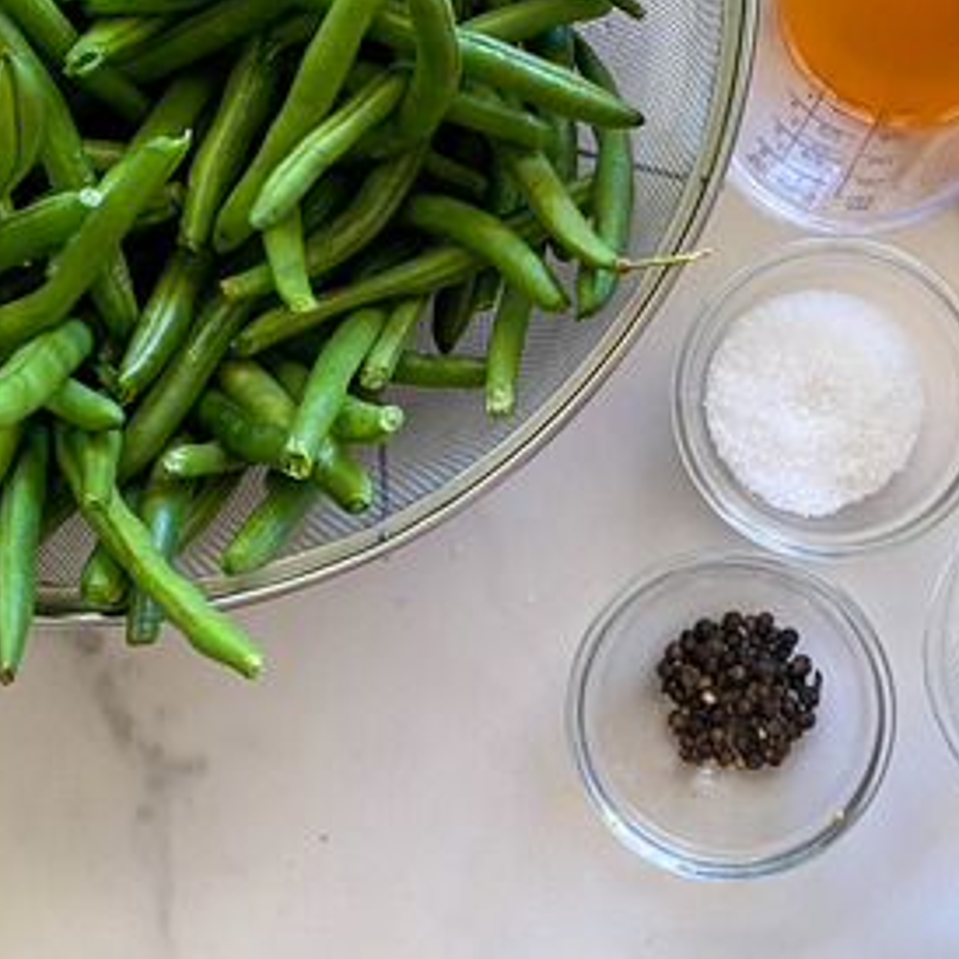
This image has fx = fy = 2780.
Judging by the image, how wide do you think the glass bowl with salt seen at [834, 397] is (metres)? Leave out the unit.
0.064
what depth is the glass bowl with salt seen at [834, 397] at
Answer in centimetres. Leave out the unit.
55.7
